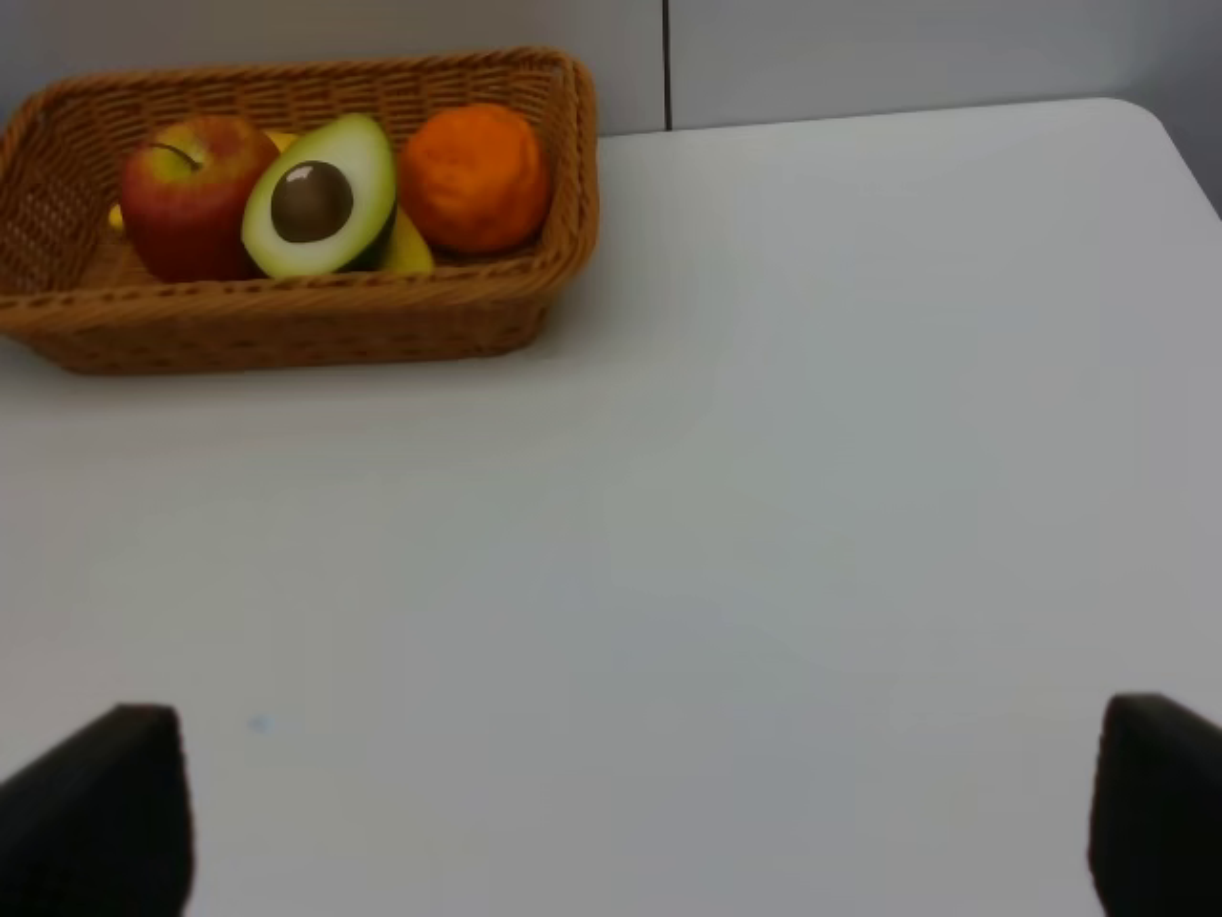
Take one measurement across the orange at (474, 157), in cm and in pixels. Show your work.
Physical size ≈ 7.1 cm
Edges: (474, 106), (474, 253)
Size in the image = 253 − 106 = 147 px
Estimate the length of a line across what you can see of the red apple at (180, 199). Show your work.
Physical size ≈ 5.6 cm
Edges: (121, 199), (247, 199)
Size in the image = 247 − 121 = 126 px
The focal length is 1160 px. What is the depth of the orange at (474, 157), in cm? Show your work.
Depth = focal length × physical size ÷ size in the image = 1160 × 7.1 ÷ 147 = 56.0 cm
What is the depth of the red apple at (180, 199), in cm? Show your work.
Depth = focal length × physical size ÷ size in the image = 1160 × 5.6 ÷ 126 = 51.6 cm
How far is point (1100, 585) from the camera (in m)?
0.46
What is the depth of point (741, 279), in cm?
59.1
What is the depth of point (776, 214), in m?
0.63
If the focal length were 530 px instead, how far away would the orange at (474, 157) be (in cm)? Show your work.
Depth = focal length × physical size ÷ size in the image = 530 × 7.1 ÷ 147 = 25.6 cm
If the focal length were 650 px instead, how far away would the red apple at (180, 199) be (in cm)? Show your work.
Depth = focal length × physical size ÷ size in the image = 650 × 5.6 ÷ 126 = 28.9 cm
